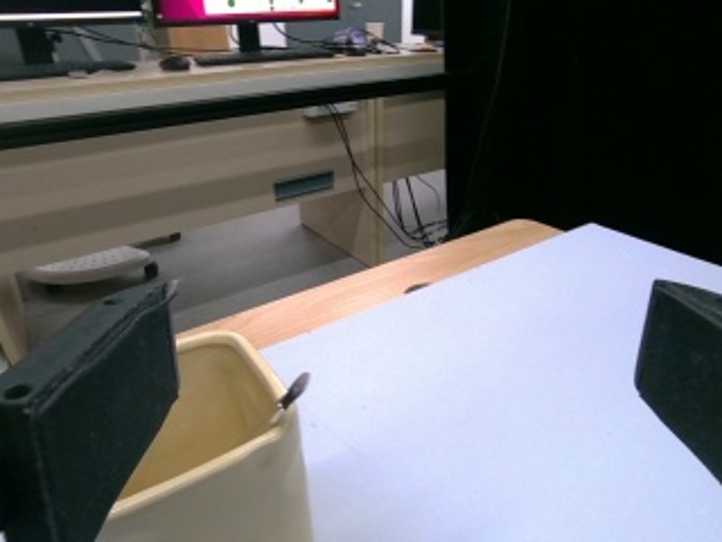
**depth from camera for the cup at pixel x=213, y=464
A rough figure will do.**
around 0.16 metres

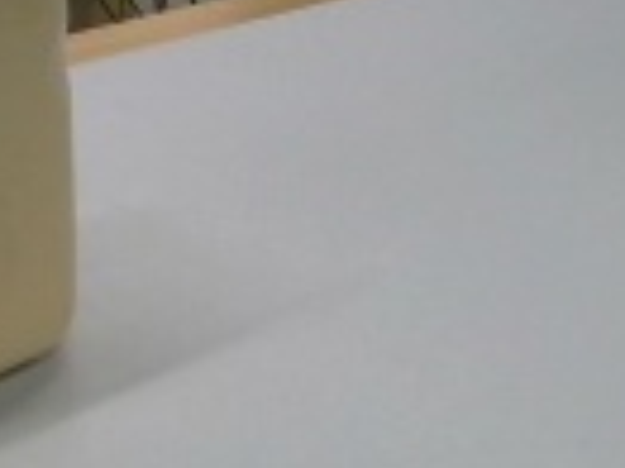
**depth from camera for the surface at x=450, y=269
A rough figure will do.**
around 0.34 metres

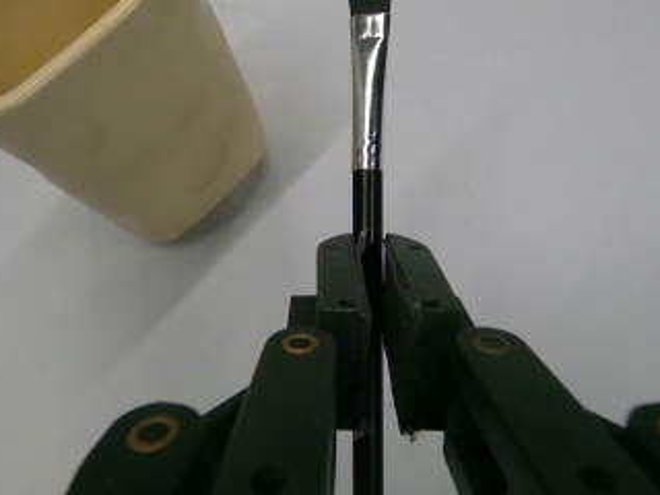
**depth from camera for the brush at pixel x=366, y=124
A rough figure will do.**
around 0.10 metres

